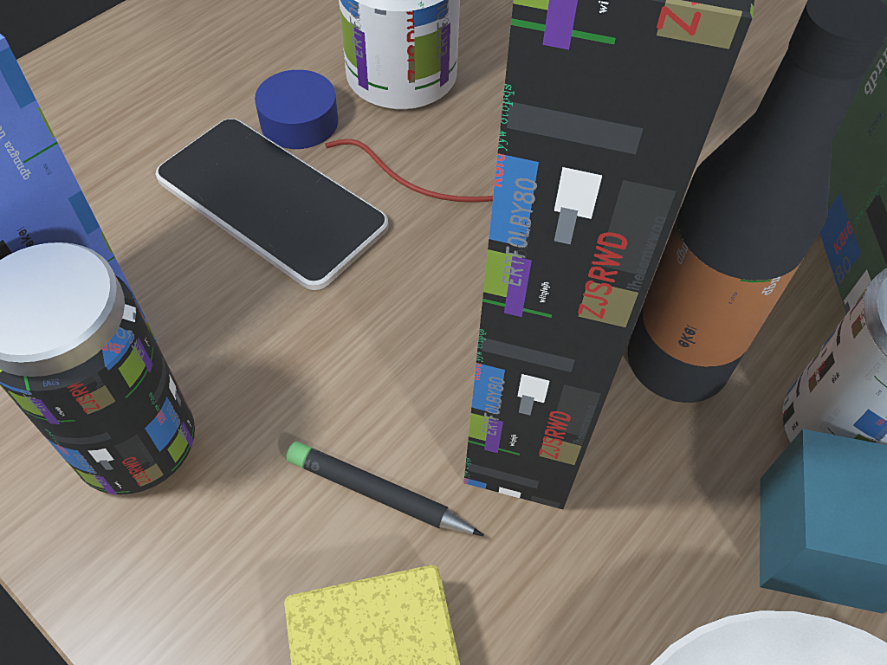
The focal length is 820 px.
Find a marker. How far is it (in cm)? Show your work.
Location: (377, 488)
Edges: (288, 449), (484, 535)
Size in pixels = sqrt((484 - 288)**2 + (535 - 449)**2) = 214 px
Actual size ~ 11.1 cm
Depth = focal length * actual size / size in pixels = 820 * 11.1 / 214 = 42.5 cm
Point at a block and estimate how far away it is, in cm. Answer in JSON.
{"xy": [826, 521], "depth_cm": 36.5}
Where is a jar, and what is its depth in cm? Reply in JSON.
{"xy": [89, 369], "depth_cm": 33.4}
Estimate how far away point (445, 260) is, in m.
0.517
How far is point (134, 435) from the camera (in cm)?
38.2
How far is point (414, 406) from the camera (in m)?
0.460
